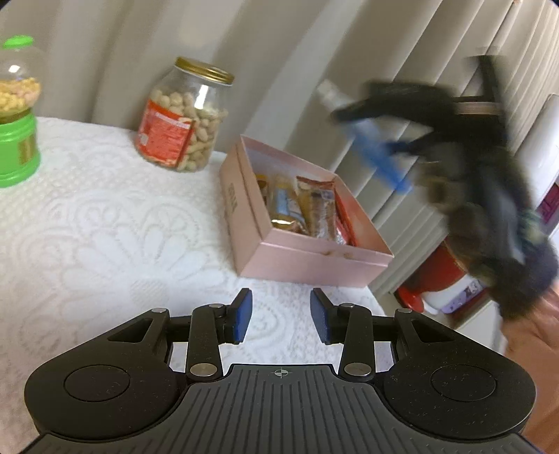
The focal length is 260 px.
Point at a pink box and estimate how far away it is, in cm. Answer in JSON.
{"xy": [268, 253], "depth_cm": 24.1}
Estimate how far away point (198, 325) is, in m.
0.082
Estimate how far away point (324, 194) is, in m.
0.312
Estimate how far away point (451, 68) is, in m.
0.392
